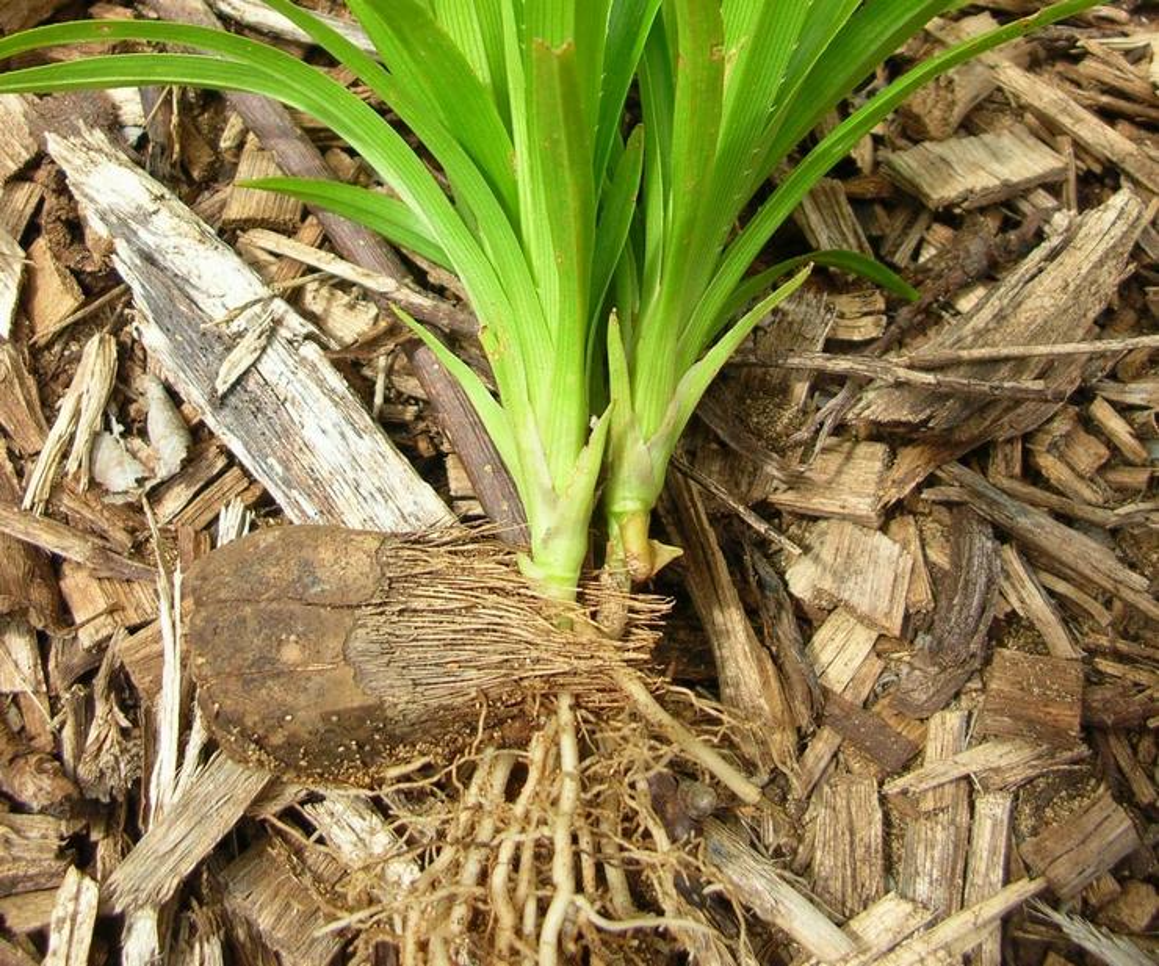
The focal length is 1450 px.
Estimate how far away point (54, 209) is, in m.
0.274
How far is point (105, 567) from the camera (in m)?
0.254
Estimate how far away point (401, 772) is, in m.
0.229
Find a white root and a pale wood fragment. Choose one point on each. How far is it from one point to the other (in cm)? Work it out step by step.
White root: pixel (512, 841), depth ≈ 21.7 cm
Pale wood fragment: pixel (281, 384), depth ≈ 25.3 cm
Difference across the image ≈ 8.2 cm
Depth difference = 25.3 - 21.7 = 3.6 cm
Straight-line distance = √(difference across the image² + depth difference²) = √(8.2² + 3.6²) = 9.0 cm
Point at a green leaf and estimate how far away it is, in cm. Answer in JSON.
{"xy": [361, 212], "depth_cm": 25.1}
